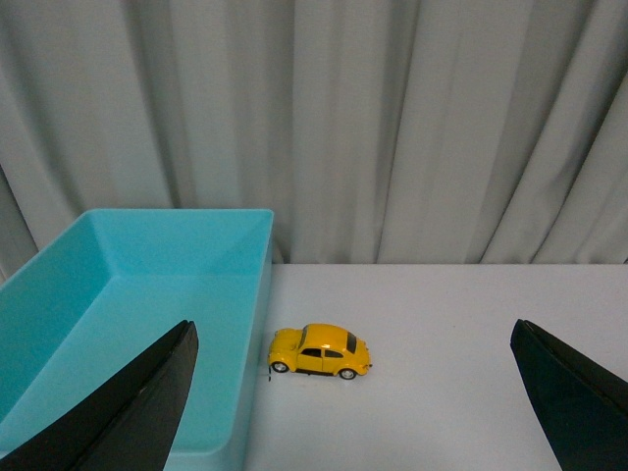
Which is nearer to us in this shot, the turquoise box at (127, 314) or pixel (581, 440)?
pixel (581, 440)

The yellow beetle toy at (320, 351) — depth, in millimeters?
387

Can you tell me whether pixel (392, 390) or pixel (518, 152) is closer to the camera?
pixel (392, 390)

Has pixel (368, 120) got more than 270 mm of space between it and the camera? (Y/N)
Y.

